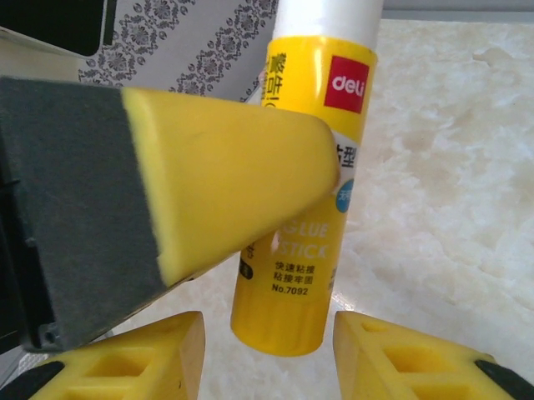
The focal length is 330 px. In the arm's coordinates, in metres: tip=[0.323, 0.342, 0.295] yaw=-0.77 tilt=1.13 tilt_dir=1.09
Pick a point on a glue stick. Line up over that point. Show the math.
Glue stick: at (302, 250)
Where the gripper would land: (269, 327)
Offset right in the image ≈ 0.022 m
Offset up in the image ≈ 0.009 m
Image right, in the arm's axes = (cos(yaw), sin(yaw)) = (cos(-0.77), sin(-0.77)) = (0.718, -0.696)
Image up, in the arm's axes = (-sin(yaw), cos(yaw)) = (0.696, 0.718)
Move = offset right × image right + offset up × image up = 0.022 × (0.718, -0.696) + 0.009 × (0.696, 0.718) = (0.022, -0.009) m
Goal = tip + move = (0.323, 0.342) + (0.022, -0.009) = (0.345, 0.333) m
Distance to move = √(0.022² + (-0.009)²) = 0.024 m
Lined up to begin with (within 0.02 m)? 0.024 ≥ 0.02, so no
